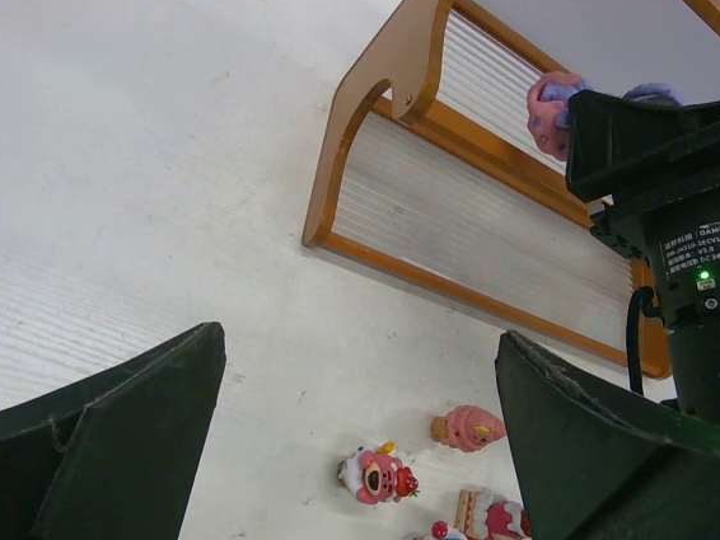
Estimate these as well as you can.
[request] If I'm looking through this camera, how far away is the point at (8, 122) (centimeters)?
[reply] 34.8 centimetres.
[request] Can you see whether the point at (579, 404) or the point at (244, 313) is farther from the camera?
[reply] The point at (244, 313).
[request] does the camera sit more than 10 centimetres from the point at (232, 421)
[reply] Yes.
[request] How far into the scene is the point at (37, 191), counting from the camera (centimeters)?
[reply] 34.3 centimetres.
